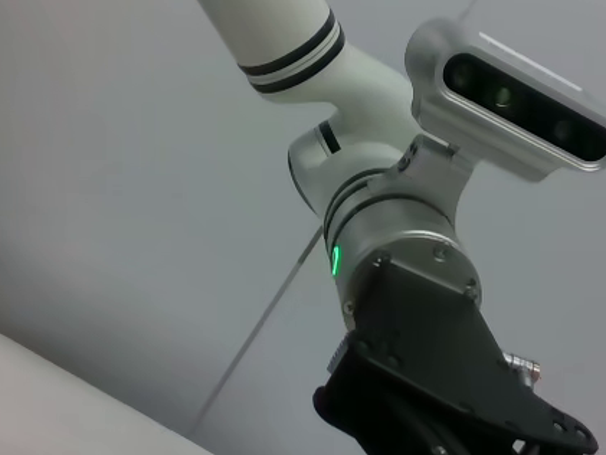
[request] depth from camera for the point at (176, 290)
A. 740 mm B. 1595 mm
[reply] A. 740 mm
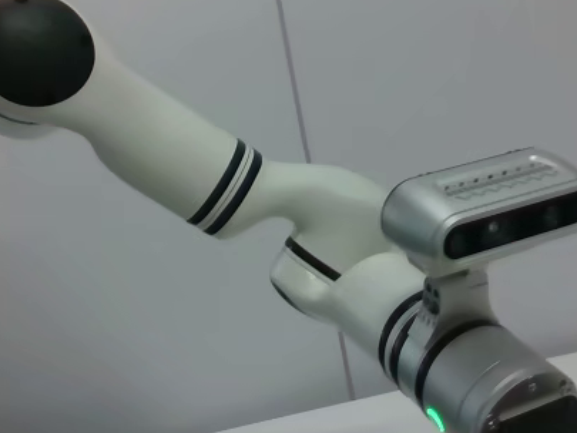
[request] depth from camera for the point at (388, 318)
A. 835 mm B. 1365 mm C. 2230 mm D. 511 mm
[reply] D. 511 mm
